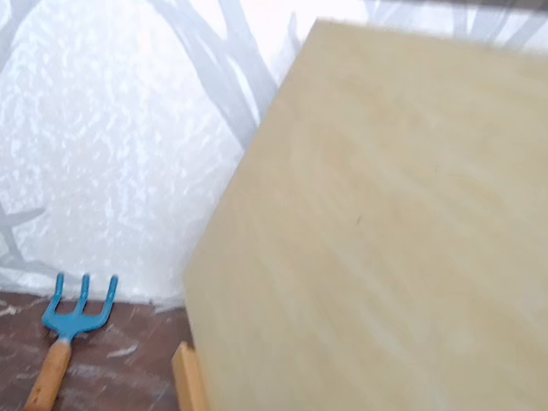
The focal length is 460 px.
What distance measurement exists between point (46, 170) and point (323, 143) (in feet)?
1.12

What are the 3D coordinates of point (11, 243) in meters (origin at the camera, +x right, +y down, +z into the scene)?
(-0.330, 0.045, 0.545)

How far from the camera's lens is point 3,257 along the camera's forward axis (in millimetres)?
549

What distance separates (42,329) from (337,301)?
35.5 centimetres

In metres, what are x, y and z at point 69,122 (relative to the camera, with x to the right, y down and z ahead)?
(-0.235, -0.090, 0.500)

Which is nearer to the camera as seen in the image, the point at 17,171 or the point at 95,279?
the point at 17,171

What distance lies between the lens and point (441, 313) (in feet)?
0.76

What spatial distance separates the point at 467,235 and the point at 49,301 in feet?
1.53

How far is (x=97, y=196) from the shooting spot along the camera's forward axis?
0.54 metres

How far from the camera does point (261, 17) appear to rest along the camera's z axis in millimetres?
489

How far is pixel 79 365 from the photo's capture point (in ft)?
1.48

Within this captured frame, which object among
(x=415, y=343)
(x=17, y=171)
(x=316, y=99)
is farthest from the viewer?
(x=17, y=171)

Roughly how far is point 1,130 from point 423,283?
47.2cm

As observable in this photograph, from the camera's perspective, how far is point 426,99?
0.29 m

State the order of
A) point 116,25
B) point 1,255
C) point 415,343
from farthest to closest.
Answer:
point 1,255 > point 116,25 > point 415,343

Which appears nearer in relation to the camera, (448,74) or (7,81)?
(448,74)

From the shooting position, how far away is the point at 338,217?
12.57 inches

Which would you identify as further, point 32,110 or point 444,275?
point 32,110

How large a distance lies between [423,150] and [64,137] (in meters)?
0.40

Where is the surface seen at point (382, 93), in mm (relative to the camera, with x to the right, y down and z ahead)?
(71, -72, 327)

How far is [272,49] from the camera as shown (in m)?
0.50

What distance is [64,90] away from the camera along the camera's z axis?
0.49 metres

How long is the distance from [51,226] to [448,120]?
0.46 m
